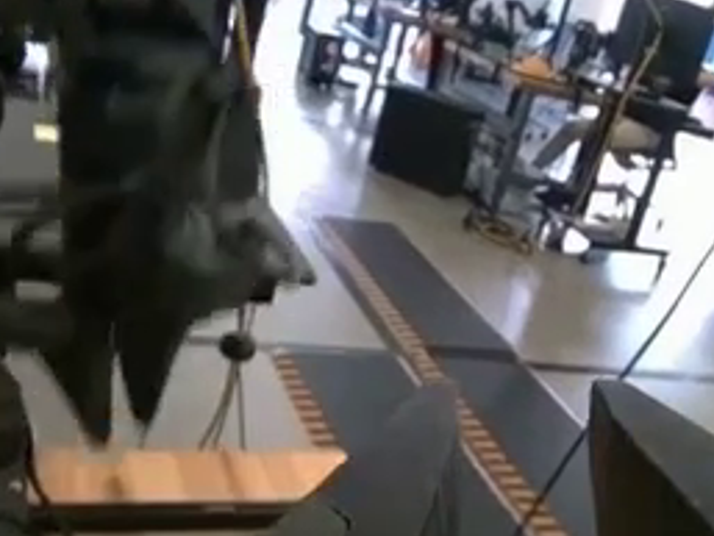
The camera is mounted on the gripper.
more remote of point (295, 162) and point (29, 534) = Point (295, 162).
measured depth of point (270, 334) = 3.25 m.
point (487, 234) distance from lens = 5.07 m.
